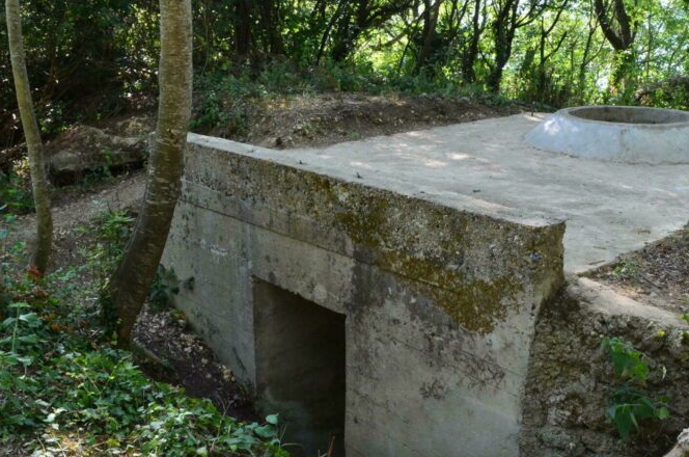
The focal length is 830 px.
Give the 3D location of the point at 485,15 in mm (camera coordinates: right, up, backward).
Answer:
(2432, 3691, -14076)

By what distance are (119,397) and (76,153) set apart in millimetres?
6503

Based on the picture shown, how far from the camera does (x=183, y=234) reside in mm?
7156

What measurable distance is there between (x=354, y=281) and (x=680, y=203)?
8.41 feet

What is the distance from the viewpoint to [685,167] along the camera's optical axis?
7.13 meters

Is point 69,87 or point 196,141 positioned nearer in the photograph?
point 196,141

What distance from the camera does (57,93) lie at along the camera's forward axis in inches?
456

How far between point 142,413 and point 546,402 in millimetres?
2107

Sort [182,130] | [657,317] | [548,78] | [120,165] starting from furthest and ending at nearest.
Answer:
[548,78]
[120,165]
[182,130]
[657,317]

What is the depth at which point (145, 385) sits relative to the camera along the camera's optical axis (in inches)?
183

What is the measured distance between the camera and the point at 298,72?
11.7 m

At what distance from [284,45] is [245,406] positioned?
7585 mm

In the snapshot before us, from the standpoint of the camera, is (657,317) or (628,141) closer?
(657,317)

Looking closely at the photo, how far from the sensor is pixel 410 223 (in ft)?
16.1

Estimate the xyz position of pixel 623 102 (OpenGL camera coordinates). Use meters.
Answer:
(3.84, 1.74, -11.12)

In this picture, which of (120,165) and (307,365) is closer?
(307,365)

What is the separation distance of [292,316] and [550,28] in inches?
419

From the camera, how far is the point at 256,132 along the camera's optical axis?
955 centimetres

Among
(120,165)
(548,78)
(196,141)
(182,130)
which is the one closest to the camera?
(182,130)

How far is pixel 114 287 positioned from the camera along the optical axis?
5462mm

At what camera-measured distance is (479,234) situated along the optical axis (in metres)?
4.51

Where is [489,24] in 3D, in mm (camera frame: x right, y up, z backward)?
(2528, 3564, -14215)

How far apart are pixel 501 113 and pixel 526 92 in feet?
6.94
